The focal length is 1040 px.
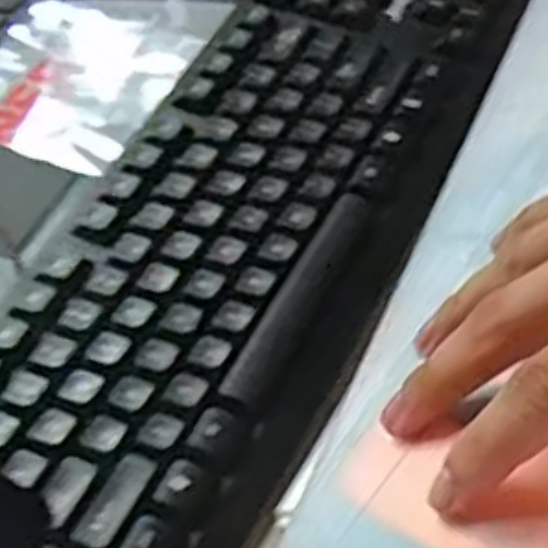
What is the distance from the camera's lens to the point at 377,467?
11.83 inches

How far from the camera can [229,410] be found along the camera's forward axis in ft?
1.282

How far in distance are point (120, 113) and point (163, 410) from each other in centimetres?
19.0

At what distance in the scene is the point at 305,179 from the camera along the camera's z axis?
458 mm

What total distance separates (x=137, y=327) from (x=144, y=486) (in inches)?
2.73

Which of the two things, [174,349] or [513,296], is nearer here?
[513,296]

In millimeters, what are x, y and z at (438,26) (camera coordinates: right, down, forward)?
(81, -121, 513)

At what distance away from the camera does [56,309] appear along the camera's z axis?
431mm

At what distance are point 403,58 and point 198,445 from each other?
0.224 m

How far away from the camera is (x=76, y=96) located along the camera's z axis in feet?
1.766

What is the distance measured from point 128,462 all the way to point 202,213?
0.119 meters

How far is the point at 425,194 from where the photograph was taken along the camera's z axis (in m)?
0.447

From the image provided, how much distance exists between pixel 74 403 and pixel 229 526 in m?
0.076

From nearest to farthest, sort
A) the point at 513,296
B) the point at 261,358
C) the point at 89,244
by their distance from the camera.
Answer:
the point at 513,296 < the point at 261,358 < the point at 89,244

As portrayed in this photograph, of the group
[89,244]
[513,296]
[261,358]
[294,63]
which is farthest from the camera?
[294,63]

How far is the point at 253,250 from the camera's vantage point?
43.5cm

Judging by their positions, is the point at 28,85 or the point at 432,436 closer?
the point at 432,436

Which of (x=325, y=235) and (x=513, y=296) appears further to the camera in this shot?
(x=325, y=235)

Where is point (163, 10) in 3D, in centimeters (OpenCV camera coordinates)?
(-5.8, -13.9, 56.8)

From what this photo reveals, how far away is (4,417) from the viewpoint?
1.311 ft

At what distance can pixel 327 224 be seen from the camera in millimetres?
442

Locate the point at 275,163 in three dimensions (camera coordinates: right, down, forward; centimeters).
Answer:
(0.1, -4.9, 46.5)

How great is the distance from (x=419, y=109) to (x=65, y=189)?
16.9cm
